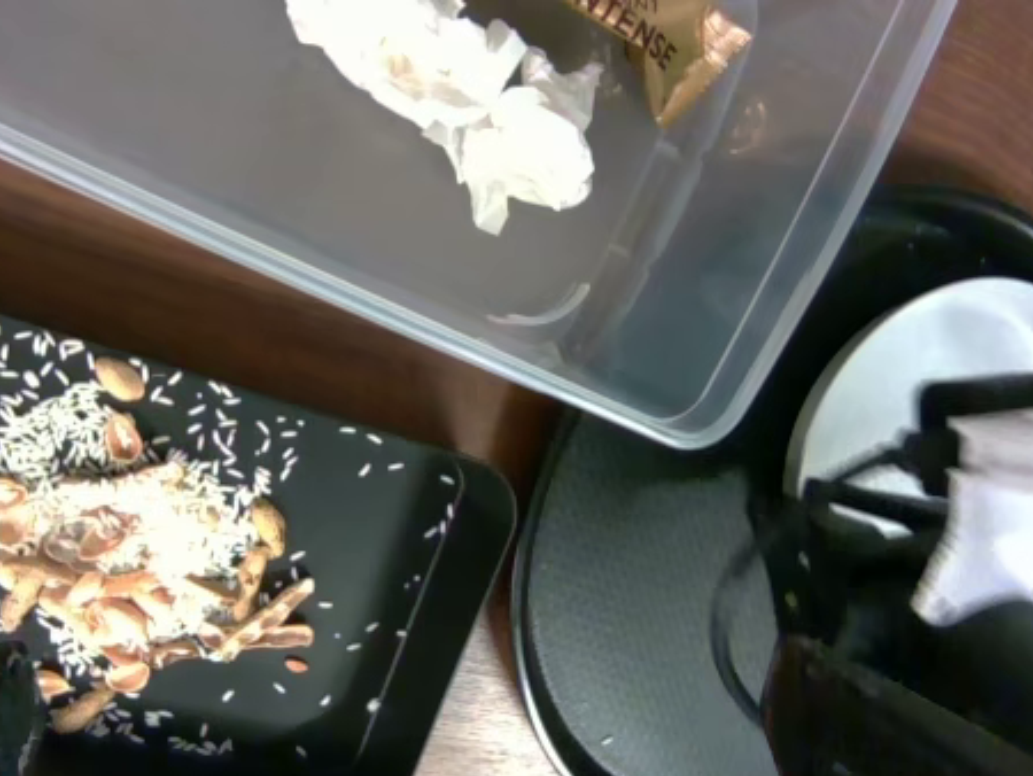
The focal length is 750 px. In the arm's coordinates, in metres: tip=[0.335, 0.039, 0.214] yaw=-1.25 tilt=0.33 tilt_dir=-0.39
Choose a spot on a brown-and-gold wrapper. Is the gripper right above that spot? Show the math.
Brown-and-gold wrapper: at (685, 37)
Spot straight below the gripper: (288, 383)
Gap right in the picture ≈ 0.148 m
Gap up in the picture ≈ 0.135 m
Picture right, in the arm's axes = (cos(yaw), sin(yaw)) = (cos(-1.25), sin(-1.25)) = (0.315, -0.949)
Picture up, in the arm's axes = (-sin(yaw), cos(yaw)) = (0.949, 0.315)
Move = gap right * picture right + gap up * picture up = 0.148 * (0.315, -0.949) + 0.135 * (0.949, 0.315) = (0.175, -0.098) m
Target = tip + move = (0.335, 0.039) + (0.175, -0.098) = (0.510, -0.059) m
Distance to move = sqrt(0.175^2 + (-0.098)^2) = 0.201 m
Lined up (within 0.02 m)? 0.201 >= 0.02, so no
